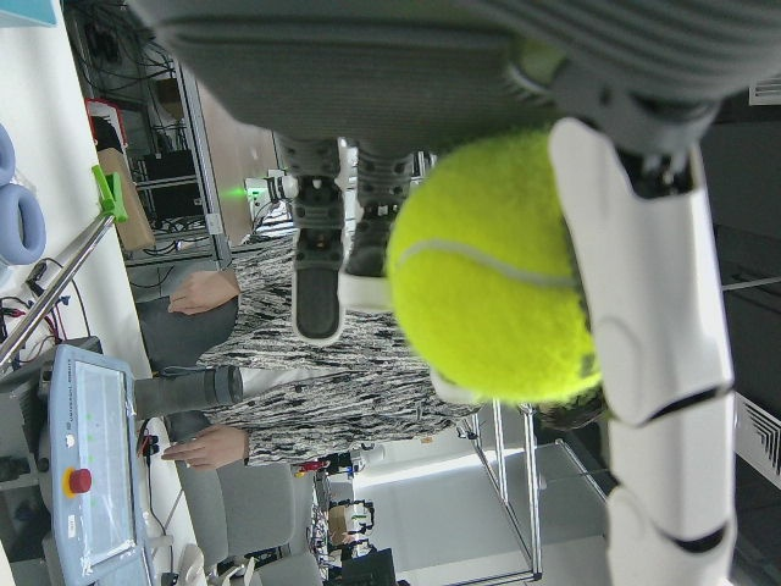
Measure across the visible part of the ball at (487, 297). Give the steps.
Actual size ≈ 5.2 cm
Edge pixels: (457, 149), (509, 401)
Size in pixels = √((509 - 457)² + (401 - 149)²) = 257 px
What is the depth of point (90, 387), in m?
0.76
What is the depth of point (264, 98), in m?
0.09
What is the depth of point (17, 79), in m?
0.82
